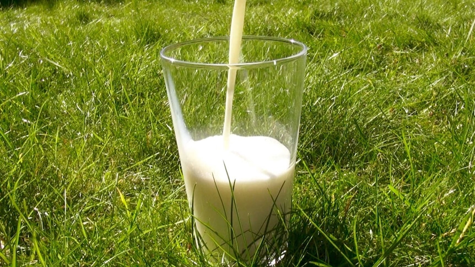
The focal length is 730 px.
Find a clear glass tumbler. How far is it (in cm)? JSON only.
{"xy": [251, 147], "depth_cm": 43.9}
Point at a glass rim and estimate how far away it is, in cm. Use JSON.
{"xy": [235, 65], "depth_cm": 38.5}
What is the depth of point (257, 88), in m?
0.41
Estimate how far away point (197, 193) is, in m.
0.44
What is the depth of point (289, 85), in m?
0.41
